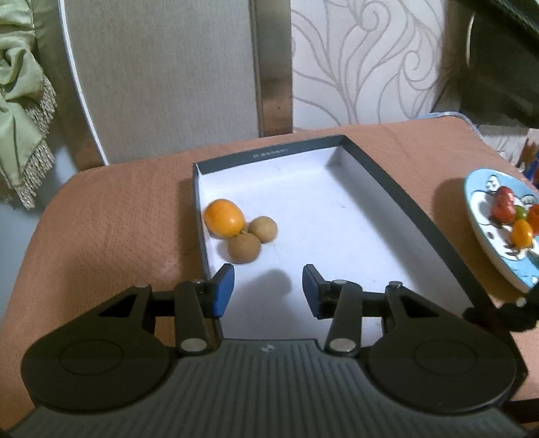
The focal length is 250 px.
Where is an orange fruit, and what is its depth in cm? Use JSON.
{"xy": [223, 216], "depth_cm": 20.5}
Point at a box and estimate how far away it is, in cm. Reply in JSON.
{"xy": [343, 218], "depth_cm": 23.4}
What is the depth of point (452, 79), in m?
0.45
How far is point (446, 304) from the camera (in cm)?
15.4
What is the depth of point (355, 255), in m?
0.20
